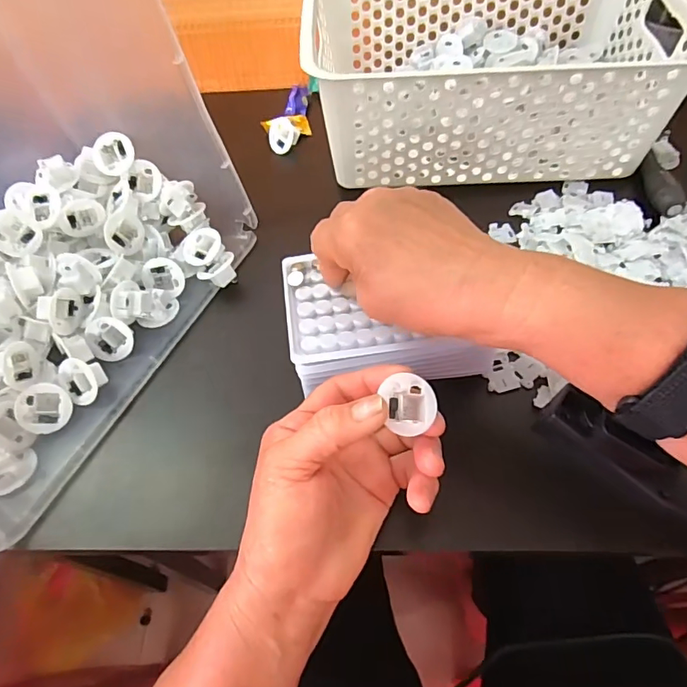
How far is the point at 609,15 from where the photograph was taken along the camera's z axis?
0.48 metres

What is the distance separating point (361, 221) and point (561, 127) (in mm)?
249

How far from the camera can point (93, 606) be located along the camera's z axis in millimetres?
774

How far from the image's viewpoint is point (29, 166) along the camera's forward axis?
0.39m

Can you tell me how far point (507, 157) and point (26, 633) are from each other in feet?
3.25

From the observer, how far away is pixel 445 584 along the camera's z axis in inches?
35.63

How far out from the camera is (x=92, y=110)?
384mm

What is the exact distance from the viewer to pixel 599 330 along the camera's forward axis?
0.21 meters

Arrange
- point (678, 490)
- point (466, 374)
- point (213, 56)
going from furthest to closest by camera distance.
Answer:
point (213, 56), point (466, 374), point (678, 490)

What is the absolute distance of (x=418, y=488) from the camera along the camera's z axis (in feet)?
0.84

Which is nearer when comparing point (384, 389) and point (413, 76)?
point (384, 389)

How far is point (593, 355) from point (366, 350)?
0.14 metres

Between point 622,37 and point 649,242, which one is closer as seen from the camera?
point 649,242

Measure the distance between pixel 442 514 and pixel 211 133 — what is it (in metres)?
0.32

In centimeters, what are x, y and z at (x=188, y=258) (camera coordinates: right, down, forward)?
(-12.3, -6.7, 39.0)

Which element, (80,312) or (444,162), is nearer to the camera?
(80,312)

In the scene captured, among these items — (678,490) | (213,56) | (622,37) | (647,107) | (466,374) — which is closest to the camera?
(678,490)

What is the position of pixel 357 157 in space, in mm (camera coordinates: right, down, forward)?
(12, -159, 421)

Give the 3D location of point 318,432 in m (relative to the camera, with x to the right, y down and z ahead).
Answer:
(-0.012, 0.044, 0.244)

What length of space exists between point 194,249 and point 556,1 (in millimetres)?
431

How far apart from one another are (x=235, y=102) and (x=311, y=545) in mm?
465

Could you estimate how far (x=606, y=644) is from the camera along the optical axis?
44.0 cm

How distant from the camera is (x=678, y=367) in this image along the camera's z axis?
0.654 feet
